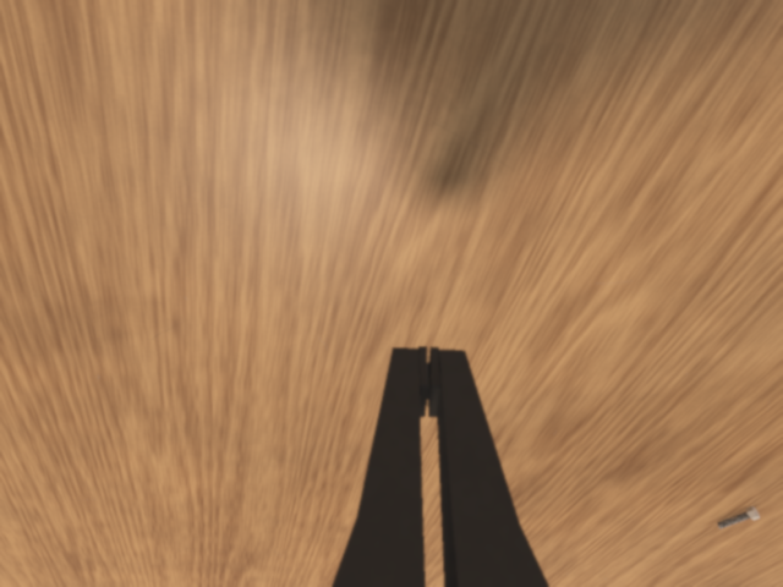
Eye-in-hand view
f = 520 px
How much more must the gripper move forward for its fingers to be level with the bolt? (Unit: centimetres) 6.7 cm
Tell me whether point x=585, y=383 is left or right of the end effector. right
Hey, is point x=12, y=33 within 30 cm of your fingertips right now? yes
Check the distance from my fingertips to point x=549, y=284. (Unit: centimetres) 7.3 cm
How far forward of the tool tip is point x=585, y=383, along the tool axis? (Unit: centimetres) 5.8 cm
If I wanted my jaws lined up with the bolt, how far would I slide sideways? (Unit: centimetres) right: 19.9 cm
